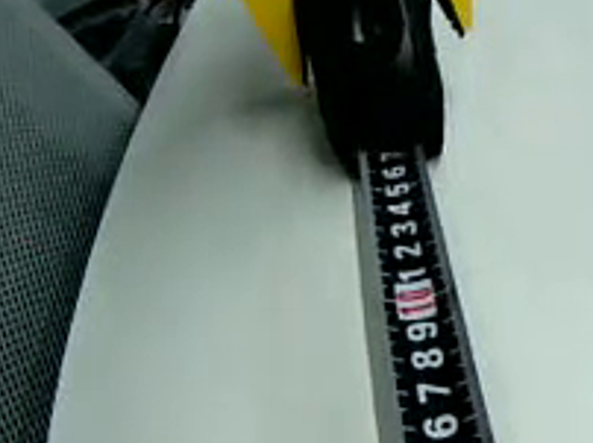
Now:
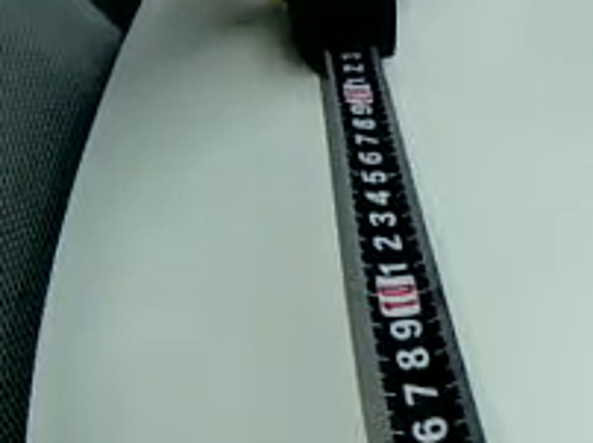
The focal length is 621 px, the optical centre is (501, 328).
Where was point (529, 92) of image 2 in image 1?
[588, 207]
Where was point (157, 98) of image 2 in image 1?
[172, 188]
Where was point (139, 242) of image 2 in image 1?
[150, 370]
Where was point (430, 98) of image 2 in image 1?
[475, 212]
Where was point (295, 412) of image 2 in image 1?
out of view
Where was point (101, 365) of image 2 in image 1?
out of view
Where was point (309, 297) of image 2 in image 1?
out of view
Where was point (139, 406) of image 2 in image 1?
out of view
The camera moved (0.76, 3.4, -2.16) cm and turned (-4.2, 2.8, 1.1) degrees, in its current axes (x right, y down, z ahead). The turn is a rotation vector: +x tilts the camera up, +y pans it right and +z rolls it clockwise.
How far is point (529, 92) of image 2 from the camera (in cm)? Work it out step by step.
Same point in image 1: (588, 207)
Lens distortion: too large to triangulate
Depth: about 22.7 cm
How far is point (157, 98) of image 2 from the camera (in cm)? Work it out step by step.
Same point in image 1: (172, 188)
Lens distortion: too large to triangulate
Depth: about 24.6 cm
